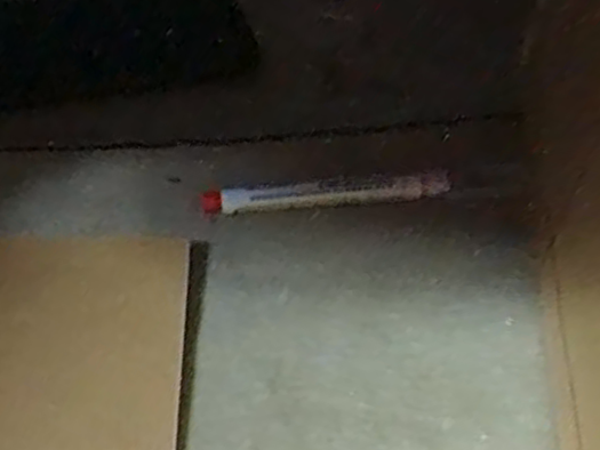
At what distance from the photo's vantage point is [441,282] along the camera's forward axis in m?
0.34

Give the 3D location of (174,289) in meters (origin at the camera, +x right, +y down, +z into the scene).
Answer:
(-0.046, 0.024, 0.306)

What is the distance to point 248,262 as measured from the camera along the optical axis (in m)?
0.34

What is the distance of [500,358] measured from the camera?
0.31 meters

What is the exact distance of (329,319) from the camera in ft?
1.05

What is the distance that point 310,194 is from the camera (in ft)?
1.18

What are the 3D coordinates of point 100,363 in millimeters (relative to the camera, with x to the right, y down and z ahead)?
(-70, 48, 287)

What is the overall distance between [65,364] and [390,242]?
141mm

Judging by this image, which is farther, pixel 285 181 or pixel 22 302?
pixel 285 181

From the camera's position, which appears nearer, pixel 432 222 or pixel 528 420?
pixel 528 420

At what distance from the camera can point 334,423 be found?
286 millimetres

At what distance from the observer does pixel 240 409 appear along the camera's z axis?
28.7cm

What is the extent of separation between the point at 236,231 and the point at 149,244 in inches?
1.60

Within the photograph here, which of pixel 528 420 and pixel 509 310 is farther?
pixel 509 310

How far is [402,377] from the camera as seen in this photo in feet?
0.99

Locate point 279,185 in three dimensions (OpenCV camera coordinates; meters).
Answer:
(-0.009, -0.017, 0.357)

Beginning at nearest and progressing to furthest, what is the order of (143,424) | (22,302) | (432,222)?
(143,424)
(22,302)
(432,222)

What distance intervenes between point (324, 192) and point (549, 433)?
0.441 ft

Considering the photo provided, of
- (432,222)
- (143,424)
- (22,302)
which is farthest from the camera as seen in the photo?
(432,222)

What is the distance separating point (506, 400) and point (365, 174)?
119 mm

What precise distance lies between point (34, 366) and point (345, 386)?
0.11m

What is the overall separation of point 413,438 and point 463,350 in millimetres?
45

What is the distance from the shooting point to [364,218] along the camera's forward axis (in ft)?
1.18
